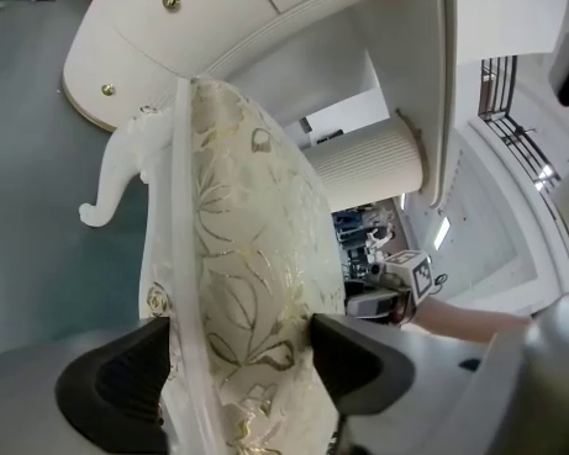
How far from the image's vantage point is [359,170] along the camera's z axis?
2.215 ft

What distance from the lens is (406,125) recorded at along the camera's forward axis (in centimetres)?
56.7

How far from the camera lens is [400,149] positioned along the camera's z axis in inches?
23.48

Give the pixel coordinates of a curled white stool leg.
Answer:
[112, 186]

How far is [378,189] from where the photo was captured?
0.715m
